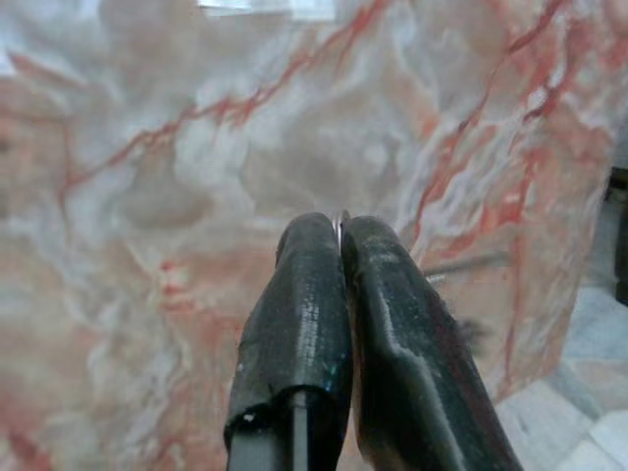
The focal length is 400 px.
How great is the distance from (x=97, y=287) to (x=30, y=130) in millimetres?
117

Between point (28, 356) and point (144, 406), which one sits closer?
point (28, 356)

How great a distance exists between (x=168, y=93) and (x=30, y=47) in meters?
0.07

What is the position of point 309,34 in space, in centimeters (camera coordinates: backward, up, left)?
(-28.1, 14.1, 0.3)

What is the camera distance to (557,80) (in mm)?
406

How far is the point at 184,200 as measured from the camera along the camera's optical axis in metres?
0.29

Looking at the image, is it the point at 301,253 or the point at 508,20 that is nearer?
the point at 301,253

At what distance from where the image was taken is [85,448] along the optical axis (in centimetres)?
34.7

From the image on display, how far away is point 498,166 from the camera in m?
0.42

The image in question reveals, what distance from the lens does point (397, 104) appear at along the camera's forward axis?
335 millimetres

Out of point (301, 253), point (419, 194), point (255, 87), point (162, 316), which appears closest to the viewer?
point (301, 253)

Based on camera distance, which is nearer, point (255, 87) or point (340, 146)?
point (255, 87)

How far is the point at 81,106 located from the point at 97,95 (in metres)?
0.01

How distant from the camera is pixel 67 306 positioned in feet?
0.95

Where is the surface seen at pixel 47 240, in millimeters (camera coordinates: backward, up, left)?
(-265, -7, 180)

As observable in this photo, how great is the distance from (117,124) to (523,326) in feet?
1.98

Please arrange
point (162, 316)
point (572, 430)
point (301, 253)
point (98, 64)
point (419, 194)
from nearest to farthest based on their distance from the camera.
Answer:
point (301, 253) < point (98, 64) < point (162, 316) < point (419, 194) < point (572, 430)

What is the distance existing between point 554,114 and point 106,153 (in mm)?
440

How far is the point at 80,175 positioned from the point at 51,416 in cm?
20.9

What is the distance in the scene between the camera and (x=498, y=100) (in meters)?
0.38

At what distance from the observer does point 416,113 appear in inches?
13.69

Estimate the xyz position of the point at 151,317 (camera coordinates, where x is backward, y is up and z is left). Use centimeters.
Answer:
(-32.0, -7.1, 13.2)

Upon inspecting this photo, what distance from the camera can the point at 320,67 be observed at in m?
0.29
